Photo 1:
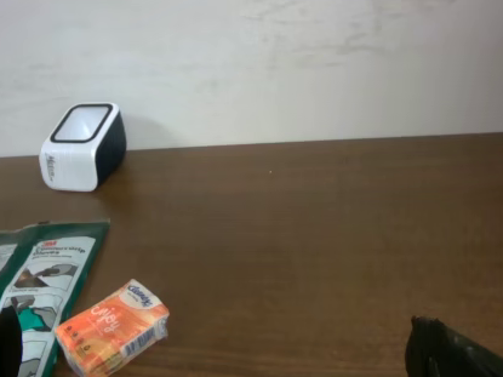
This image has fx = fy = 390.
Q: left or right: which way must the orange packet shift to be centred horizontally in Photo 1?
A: right
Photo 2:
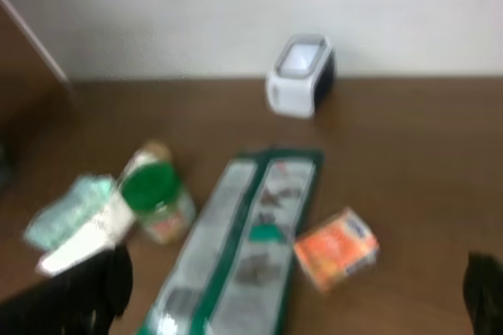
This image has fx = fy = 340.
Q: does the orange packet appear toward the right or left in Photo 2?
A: right
